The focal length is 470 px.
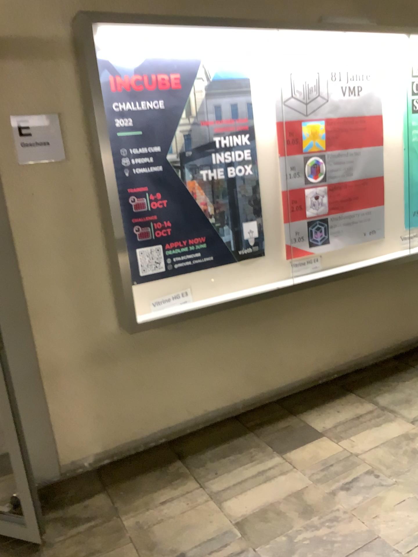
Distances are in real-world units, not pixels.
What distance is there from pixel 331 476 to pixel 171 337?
1081 mm

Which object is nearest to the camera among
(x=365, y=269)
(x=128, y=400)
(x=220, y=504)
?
(x=220, y=504)

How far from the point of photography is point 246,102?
2578 millimetres

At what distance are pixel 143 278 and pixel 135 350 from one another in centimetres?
40

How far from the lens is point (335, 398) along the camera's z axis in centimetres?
296

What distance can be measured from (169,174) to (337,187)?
1.15m

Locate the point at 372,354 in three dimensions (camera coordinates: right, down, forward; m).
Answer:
(1.20, 0.60, 3.42)

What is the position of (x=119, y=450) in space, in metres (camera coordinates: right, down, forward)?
(-0.49, 0.99, 2.59)

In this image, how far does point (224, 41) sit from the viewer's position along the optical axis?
2.34 meters

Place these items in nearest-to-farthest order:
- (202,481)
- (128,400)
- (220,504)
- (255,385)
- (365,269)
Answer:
(220,504) → (202,481) → (128,400) → (255,385) → (365,269)

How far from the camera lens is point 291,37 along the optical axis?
2.51 meters

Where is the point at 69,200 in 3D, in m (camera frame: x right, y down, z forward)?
(-0.67, -0.35, 2.27)

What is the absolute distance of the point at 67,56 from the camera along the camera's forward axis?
2.17 metres

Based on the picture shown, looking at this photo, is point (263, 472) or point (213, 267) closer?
point (263, 472)

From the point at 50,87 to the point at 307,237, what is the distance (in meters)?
1.67

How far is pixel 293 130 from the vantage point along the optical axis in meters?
2.76

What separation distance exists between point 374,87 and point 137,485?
2737 mm

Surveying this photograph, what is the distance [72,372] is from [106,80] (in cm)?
145

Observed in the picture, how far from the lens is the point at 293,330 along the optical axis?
3.04 m

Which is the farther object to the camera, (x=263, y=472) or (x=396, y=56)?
(x=396, y=56)

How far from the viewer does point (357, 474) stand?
225 centimetres

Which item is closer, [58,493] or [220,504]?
[220,504]

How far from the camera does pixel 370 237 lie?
3.17m
